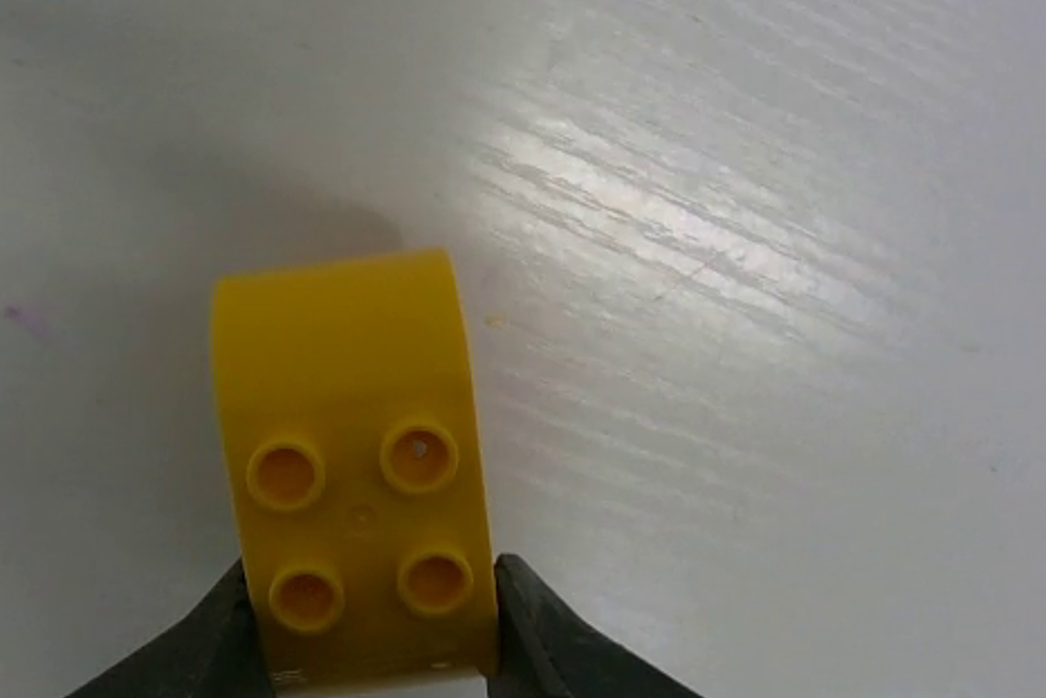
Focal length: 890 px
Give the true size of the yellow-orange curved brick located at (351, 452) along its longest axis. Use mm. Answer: Around 57 millimeters.
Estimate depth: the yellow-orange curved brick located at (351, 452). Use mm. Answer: Around 110 millimeters.
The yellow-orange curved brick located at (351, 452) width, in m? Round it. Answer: Around 0.03 meters.
